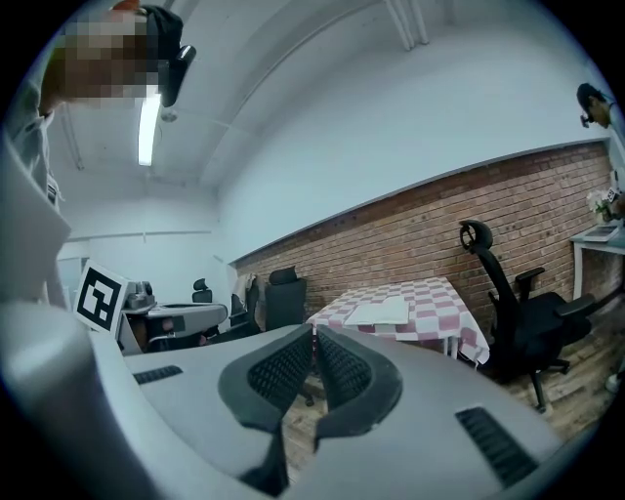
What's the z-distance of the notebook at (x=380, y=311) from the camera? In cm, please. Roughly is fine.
67

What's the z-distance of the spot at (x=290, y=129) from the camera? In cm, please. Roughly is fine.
143

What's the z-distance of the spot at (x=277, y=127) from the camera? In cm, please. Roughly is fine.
155

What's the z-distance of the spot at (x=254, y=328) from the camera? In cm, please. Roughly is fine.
151

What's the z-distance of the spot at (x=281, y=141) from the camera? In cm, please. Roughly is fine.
153

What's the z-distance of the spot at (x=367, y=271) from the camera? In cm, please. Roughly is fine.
121

